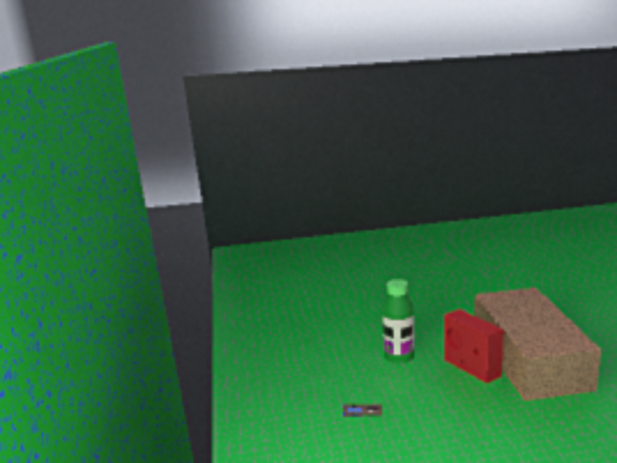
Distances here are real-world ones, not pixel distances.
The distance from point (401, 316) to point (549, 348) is 0.214 meters.
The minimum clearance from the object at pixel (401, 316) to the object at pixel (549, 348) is 0.113 meters.
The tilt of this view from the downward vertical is 72°.
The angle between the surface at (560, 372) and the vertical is 0°.
